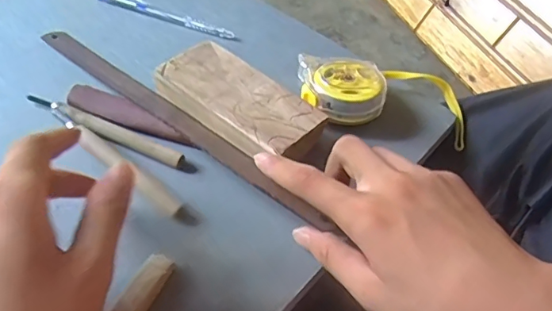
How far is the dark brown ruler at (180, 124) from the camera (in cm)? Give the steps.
Edge pixels: (47, 32), (337, 229)
True span ≈ 26.6 cm
Apparent span = √((337 − 47)² + (229 − 32)²) = 351 px
Focal length ≈ 500 px
Depth = focal length × true span / apparent span = 500 × 26.6 / 351 = 37.9 cm
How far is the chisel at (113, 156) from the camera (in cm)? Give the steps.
Edge pixels: (34, 95), (176, 215)
True span ≈ 13.2 cm
Apparent span = √((176 − 34)² + (215 − 95)²) = 186 px
Depth = focal length × true span / apparent span = 500 × 13.2 / 186 = 35.5 cm
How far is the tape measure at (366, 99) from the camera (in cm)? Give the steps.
Edge pixels: (297, 76), (463, 115)
True span ≈ 14.5 cm
Apparent span = √((463 − 297)² + (115 − 76)²) = 171 px
Depth = focal length × true span / apparent span = 500 × 14.5 / 171 = 42.4 cm
